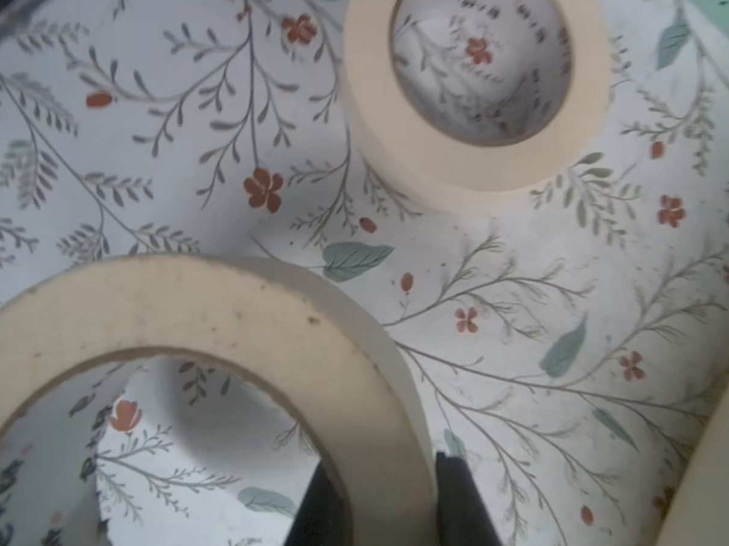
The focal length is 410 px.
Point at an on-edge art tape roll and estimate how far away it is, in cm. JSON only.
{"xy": [468, 124], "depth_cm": 20.4}
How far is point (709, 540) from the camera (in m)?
0.152
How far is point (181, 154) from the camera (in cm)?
18.1
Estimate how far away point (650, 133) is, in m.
0.217
